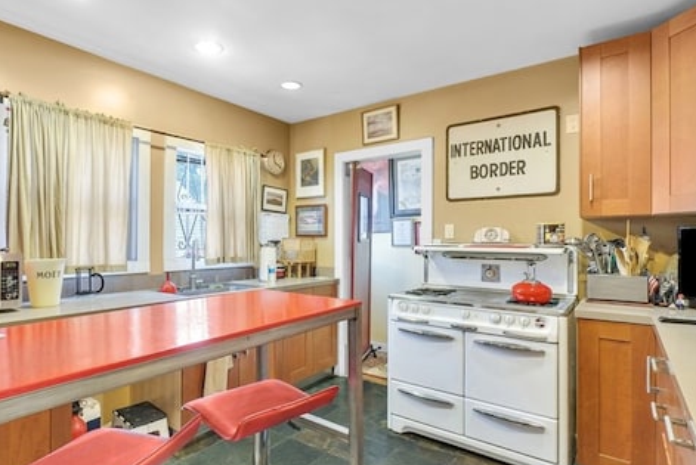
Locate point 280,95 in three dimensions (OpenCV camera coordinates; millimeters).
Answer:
(-599, -1176, 3273)

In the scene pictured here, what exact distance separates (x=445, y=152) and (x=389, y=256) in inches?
67.4

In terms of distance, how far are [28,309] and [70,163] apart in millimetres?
933

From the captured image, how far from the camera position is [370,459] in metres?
2.33

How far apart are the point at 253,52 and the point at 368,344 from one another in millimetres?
3261

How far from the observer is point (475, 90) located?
312 cm

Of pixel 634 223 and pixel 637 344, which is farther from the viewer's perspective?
pixel 634 223

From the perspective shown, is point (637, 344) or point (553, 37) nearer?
point (637, 344)

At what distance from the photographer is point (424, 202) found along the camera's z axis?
3.34 metres

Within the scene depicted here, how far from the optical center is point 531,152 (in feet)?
9.57

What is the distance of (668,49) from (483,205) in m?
1.32

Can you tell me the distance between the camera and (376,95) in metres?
3.38

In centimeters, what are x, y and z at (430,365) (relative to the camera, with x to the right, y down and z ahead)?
(50, 84, 255)

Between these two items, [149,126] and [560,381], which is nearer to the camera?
[560,381]

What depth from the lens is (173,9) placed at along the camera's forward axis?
1.97m

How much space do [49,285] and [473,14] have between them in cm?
272

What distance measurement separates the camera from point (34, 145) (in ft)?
6.81

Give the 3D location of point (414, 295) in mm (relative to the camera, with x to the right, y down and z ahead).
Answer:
(433, 433, 2727)

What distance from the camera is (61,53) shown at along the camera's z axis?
223 centimetres

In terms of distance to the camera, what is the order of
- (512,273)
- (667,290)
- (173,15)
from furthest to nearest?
(512,273)
(667,290)
(173,15)

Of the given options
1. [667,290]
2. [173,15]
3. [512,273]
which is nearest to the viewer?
[173,15]

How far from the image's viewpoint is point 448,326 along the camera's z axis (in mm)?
2494

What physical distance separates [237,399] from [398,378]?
5.31ft
